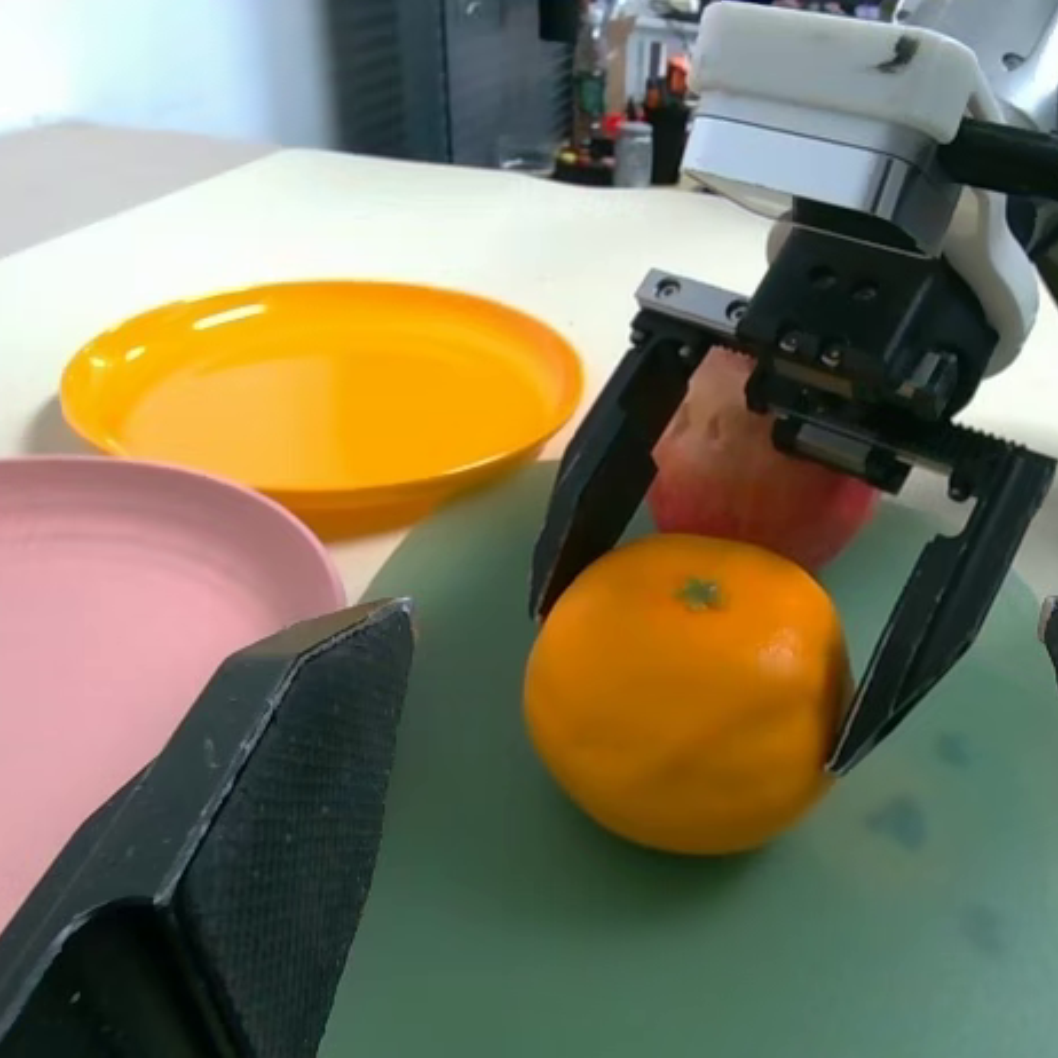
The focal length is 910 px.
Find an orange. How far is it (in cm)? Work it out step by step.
Position in the image: (685, 667)
Endpoints: (530, 659), (837, 725)
Size in the image = √((837 − 530)² + (725 − 659)²) = 314 px
Actual size ≈ 6.6 cm
Distance = focal length × actual size ÷ size in the image = 910 × 6.6 ÷ 314 = 19.1 cm
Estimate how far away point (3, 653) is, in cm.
23.5
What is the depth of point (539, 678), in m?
0.193
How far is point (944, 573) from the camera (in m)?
0.179
